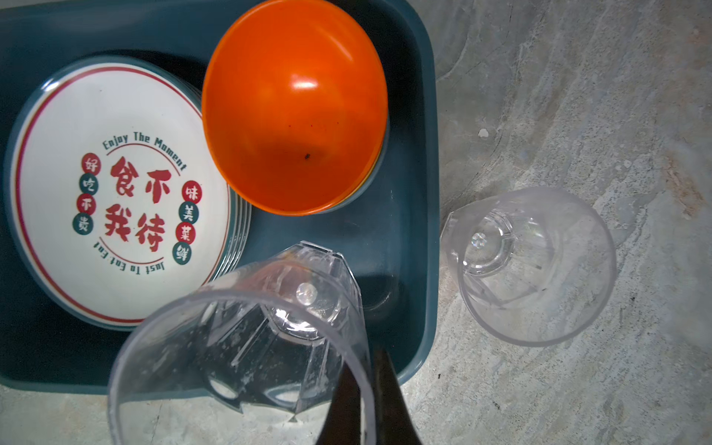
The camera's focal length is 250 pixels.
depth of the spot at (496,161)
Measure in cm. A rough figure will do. 22 centimetres.
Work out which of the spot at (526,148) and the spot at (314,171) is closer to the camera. The spot at (314,171).
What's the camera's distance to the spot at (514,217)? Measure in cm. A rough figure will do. 22 centimetres.
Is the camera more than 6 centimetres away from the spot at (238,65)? Yes.
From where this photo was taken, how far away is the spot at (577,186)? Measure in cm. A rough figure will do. 22 centimetres.
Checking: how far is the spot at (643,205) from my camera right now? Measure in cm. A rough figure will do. 21 centimetres.
